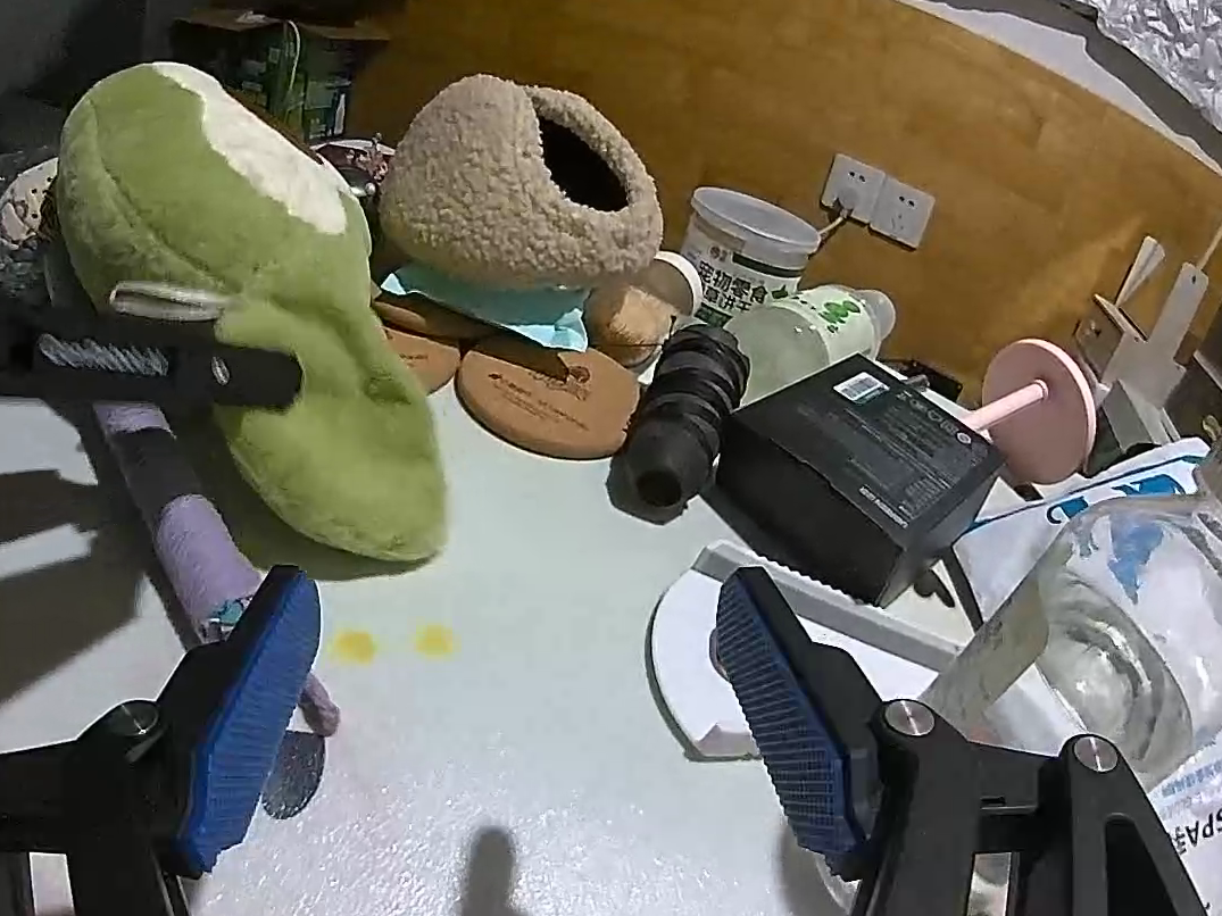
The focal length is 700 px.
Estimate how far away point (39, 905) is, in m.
0.110
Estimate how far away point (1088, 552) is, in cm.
11.7
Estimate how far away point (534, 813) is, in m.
0.175
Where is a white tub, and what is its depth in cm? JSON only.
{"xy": [750, 254], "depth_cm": 40.8}
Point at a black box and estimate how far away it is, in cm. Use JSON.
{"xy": [847, 469], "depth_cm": 26.6}
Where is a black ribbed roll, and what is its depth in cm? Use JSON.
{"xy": [682, 413], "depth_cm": 30.2}
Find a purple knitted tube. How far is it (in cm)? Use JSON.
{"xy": [182, 526], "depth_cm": 19.9}
